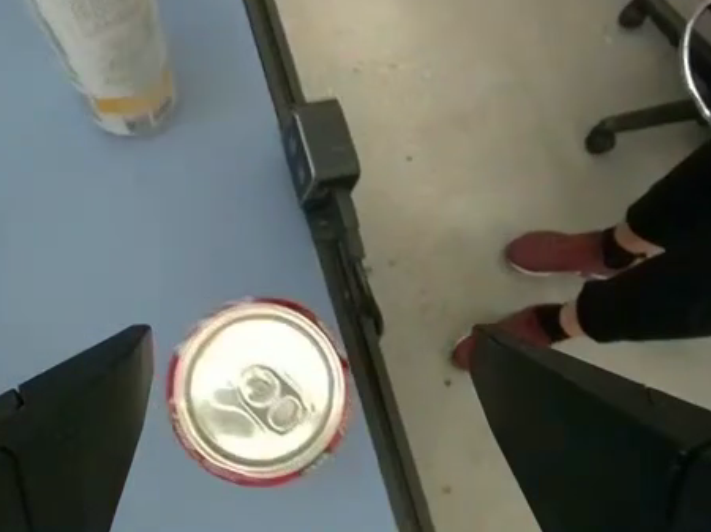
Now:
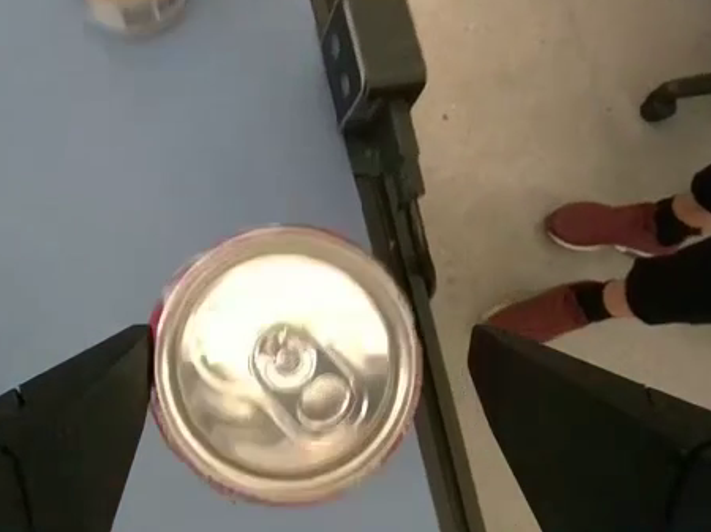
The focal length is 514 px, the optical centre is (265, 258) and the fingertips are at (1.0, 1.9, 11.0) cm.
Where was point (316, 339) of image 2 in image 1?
[279, 374]
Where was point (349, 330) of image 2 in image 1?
[301, 367]
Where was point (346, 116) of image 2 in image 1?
[303, 197]
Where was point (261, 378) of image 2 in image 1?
[244, 400]
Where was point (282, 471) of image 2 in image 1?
[255, 464]
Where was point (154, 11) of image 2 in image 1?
[150, 120]
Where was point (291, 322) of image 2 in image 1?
[262, 363]
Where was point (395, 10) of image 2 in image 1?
[335, 120]
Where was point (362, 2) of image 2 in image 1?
[309, 116]
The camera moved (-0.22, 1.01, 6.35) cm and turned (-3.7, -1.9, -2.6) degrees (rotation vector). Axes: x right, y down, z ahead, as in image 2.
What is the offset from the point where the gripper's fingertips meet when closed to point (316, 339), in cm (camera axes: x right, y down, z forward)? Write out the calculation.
Match in image 1: (279, 374)
Lens distortion: small
With the camera's turn undone = (279, 374) rotated by (3.7, 1.9, 2.6) degrees = (291, 341)
Parallax in x = 291 − 316 = -25 px
Pixels from centre = 291 − 265 = 26 px
Depth = (focal length × move right − pixels from centre × move ahead) / parallax = (514 × (-0.22) − 26 × 6.35) / (-25) = (-113.08 − 165.1) / (-25) = -278.18 / (-25) = 11.1 cm
Right of the camera = (x − centre x) × depth / focal length = (316 − 265) × 11.1 / 514 = 1.1 cm
Down from the camera = (y − centre y) × depth / focal length = (339 − 258) × 11.1 / 514 = 1.7 cm
Offset = (right, down, depth) − fingertips = (1.1, 1.7, 11.1) − (1.0, 1.9, 11.0) = (0.1, -0.2, 0.1) cm
Between the fingers? yes
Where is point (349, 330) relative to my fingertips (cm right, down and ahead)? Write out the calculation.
Match in image 1: (301, 367)
Lens distortion: small
With the camera's turn undone = (301, 367) rotated by (3.7, 1.9, 2.6) degrees = (313, 335)
Parallax in x = 313 − 349 = -36 px
Pixels from centre = 313 − 265 = 48 px
Depth = (focal length × move right − pixels from centre × move ahead) / parallax = (514 × (-0.22) − 48 × 6.35) / (-36) = (-113.08 − 304.8) / (-36) = -417.88 / (-36) = 11.6 cm
Right of the camera = (x − centre x) × depth / focal length = (349 − 265) × 11.6 / 514 = 1.9 cm
Down from the camera = (y − centre y) × depth / focal length = (330 − 258) × 11.6 / 514 = 1.6 cm
Offset = (right, down, depth) − fingertips = (1.9, 1.6, 11.6) − (1.0, 1.9, 11.0) = (0.9, -0.3, 0.6) cm
Between the fingers? maybe
